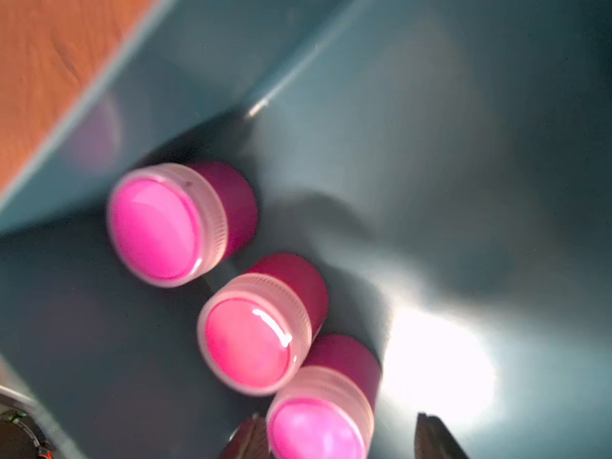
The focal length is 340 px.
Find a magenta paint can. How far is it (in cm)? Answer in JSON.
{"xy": [260, 322], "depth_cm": 10.8}
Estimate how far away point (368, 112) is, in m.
0.119
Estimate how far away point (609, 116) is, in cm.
10.7
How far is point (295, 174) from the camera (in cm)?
13.0
